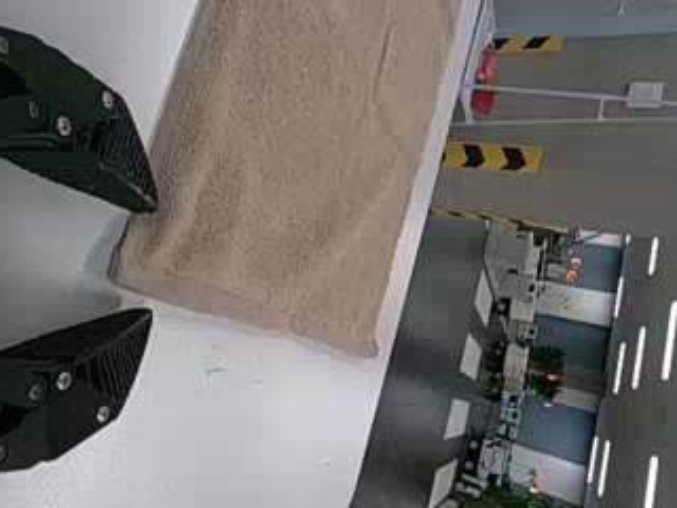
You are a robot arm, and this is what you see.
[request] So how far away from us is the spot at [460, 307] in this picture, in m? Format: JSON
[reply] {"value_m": 5.712}
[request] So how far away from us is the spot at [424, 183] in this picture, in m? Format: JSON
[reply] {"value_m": 0.557}
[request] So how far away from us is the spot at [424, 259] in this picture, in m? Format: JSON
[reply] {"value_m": 3.820}
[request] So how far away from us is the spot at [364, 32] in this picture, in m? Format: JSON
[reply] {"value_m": 0.348}
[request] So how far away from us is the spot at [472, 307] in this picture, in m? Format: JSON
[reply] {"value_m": 6.494}
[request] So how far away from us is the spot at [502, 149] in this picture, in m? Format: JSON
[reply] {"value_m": 2.243}
